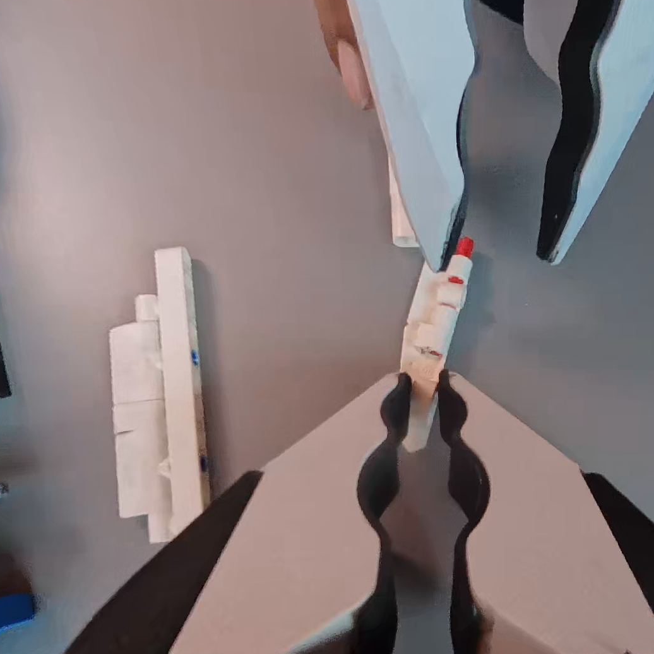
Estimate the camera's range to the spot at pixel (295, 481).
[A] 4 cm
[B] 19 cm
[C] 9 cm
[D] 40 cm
[C] 9 cm
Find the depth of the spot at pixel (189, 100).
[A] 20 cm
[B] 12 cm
[A] 20 cm
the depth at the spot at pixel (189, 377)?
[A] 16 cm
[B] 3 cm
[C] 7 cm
[A] 16 cm
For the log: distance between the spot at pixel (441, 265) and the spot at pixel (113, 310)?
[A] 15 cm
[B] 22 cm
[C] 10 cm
[C] 10 cm
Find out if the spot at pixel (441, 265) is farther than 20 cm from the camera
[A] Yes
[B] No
[B] No
